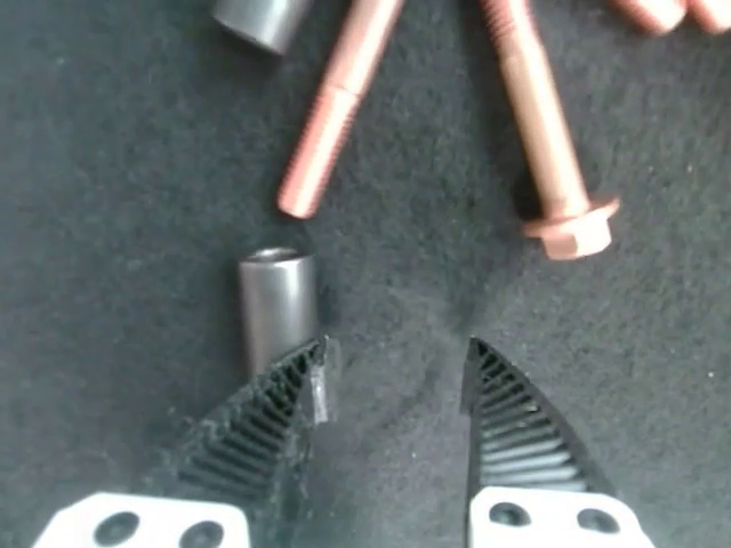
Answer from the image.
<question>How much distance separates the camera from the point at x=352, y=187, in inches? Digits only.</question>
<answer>4.9</answer>
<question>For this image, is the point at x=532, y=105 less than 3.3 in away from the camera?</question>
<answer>no</answer>
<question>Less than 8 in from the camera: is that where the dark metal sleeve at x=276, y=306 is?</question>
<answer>yes</answer>
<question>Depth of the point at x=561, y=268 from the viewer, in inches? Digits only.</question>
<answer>5.1</answer>
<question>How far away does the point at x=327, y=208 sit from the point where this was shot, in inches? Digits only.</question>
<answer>4.9</answer>
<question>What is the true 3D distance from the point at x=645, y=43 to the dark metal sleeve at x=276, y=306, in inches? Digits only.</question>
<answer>4.1</answer>
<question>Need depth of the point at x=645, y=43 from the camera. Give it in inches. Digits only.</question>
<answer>4.6</answer>
